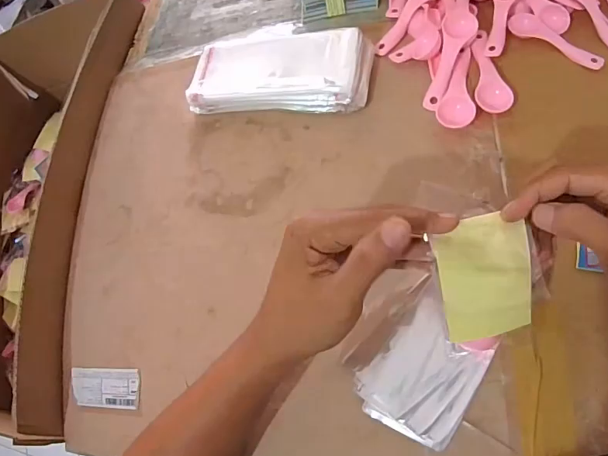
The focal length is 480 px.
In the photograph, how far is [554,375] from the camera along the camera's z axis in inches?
12.82

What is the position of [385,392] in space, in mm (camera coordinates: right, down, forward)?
(60, 129, 355)

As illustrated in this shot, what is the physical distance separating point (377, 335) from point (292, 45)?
0.295 metres

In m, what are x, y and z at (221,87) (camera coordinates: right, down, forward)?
(-0.090, -0.143, 0.478)

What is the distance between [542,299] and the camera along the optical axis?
35.0 centimetres

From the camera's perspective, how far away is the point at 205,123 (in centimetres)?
50.2

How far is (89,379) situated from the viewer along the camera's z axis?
441mm

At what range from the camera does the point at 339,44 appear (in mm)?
447

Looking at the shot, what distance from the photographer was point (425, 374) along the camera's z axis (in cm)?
35.0

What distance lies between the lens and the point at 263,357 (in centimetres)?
30.0

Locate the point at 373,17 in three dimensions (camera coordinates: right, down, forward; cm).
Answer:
(7.0, -23.9, 50.2)

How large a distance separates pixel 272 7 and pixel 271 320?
1.402ft

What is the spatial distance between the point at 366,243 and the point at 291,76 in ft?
0.849

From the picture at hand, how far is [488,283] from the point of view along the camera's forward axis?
284 mm

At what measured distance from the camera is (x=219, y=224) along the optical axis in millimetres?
455

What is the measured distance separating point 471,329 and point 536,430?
0.366ft
